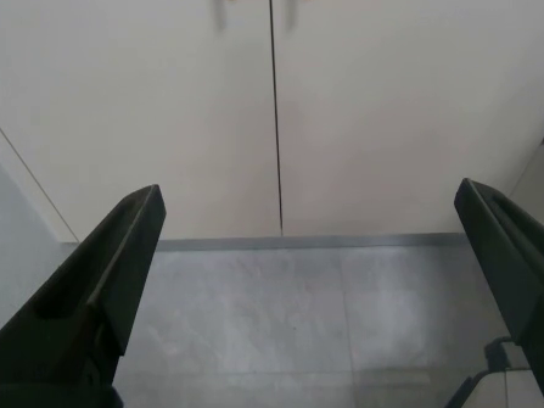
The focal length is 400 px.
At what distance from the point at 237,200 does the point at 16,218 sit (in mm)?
377

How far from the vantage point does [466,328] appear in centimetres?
76.8

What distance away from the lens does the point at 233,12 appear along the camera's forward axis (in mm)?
459

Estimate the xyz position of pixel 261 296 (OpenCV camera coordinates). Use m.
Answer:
(-0.022, 0.197, 0.838)

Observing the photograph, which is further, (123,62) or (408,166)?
(408,166)

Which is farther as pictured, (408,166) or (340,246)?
(340,246)

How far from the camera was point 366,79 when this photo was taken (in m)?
0.524

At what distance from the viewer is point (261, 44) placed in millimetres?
488

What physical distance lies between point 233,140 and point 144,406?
0.499 meters

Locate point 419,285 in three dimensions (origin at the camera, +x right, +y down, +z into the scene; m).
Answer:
(0.318, 0.176, 0.835)

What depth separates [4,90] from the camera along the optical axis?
21.21 inches

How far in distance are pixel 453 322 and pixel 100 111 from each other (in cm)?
74.3

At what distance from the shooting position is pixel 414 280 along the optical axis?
842mm

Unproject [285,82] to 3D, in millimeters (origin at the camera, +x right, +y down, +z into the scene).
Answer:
(19, -161, 526)

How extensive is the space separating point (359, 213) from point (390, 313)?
230 mm

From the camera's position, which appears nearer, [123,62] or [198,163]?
[123,62]

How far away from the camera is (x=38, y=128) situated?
1.926 feet

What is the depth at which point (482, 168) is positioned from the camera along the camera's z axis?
0.644m

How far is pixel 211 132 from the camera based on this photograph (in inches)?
23.24

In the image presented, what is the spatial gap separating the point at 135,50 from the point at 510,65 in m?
0.480

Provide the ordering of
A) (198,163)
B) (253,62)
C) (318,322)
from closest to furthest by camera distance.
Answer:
(253,62)
(198,163)
(318,322)

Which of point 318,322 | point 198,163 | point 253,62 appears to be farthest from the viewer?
point 318,322

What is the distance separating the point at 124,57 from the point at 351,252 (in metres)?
0.614
